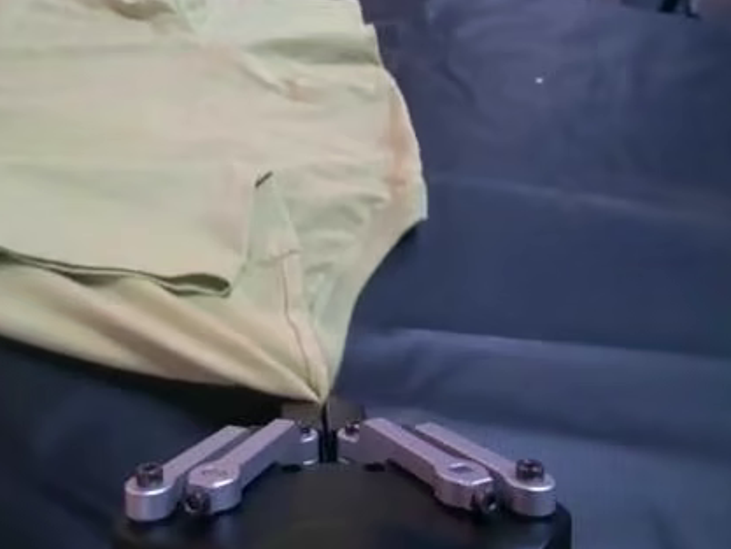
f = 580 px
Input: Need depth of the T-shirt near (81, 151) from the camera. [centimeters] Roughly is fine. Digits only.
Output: 30
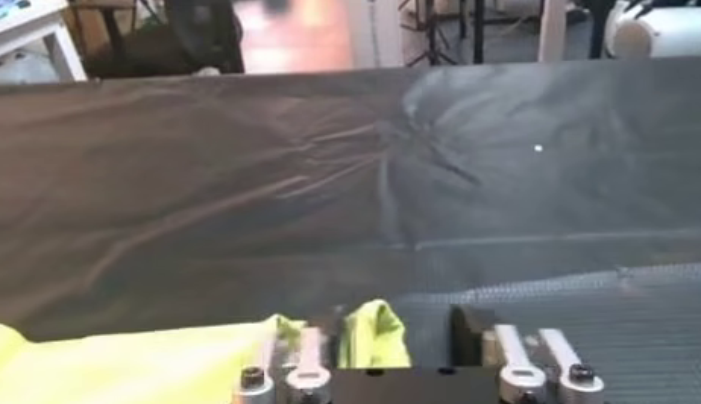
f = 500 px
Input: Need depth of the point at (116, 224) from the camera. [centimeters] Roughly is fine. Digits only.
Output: 33
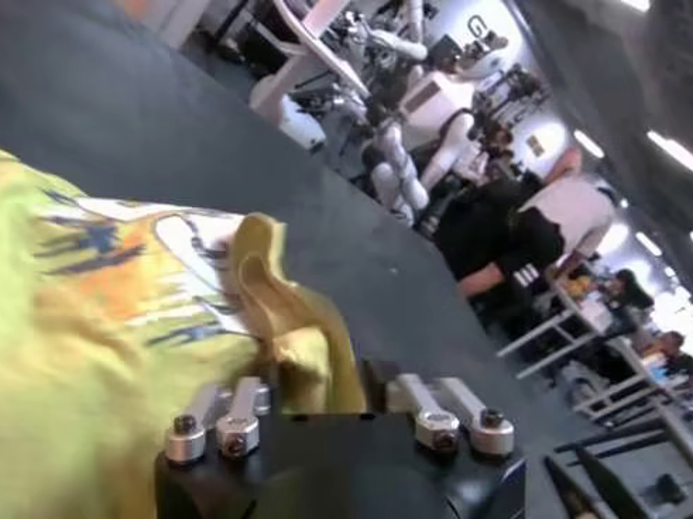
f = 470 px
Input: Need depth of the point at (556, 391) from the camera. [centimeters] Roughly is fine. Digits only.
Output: 401
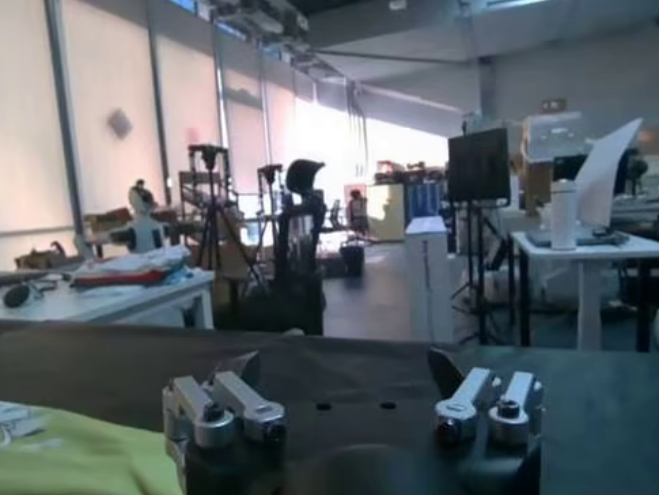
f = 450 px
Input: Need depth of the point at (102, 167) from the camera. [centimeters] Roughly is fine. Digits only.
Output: 449
